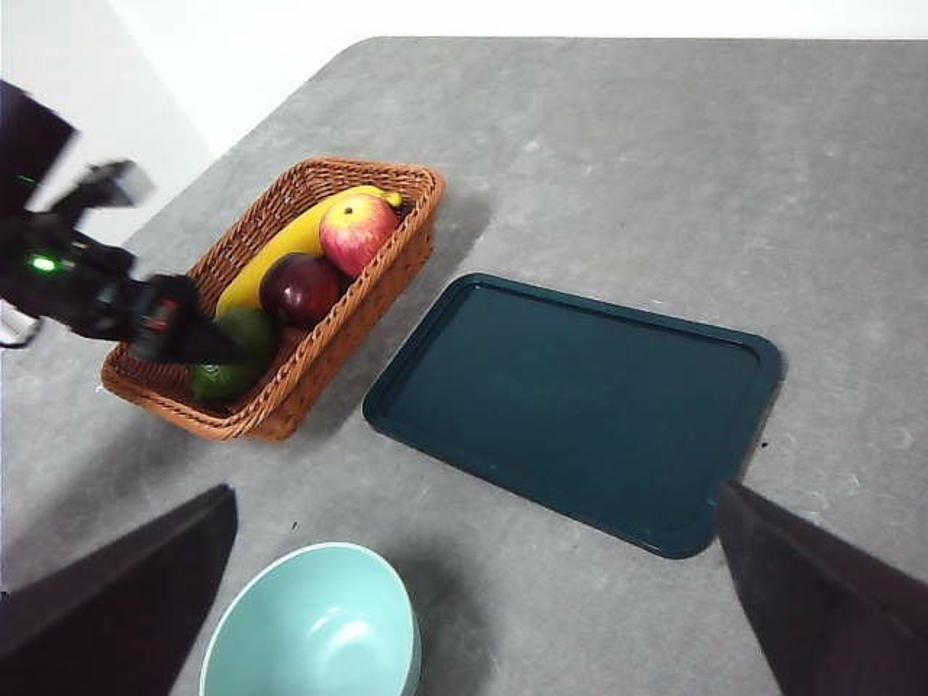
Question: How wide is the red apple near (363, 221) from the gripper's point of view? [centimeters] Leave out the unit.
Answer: 6.7

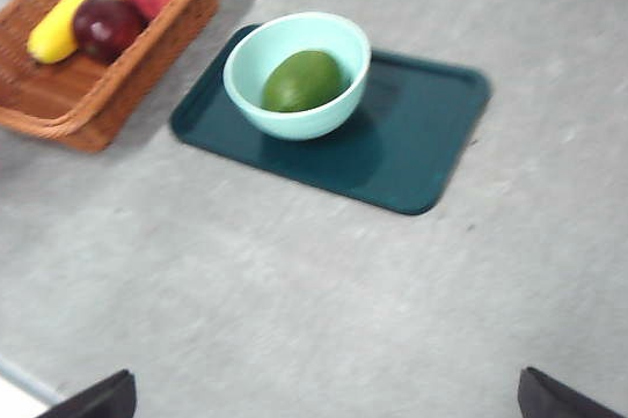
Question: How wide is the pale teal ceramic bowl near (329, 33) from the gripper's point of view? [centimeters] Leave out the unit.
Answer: 11.7

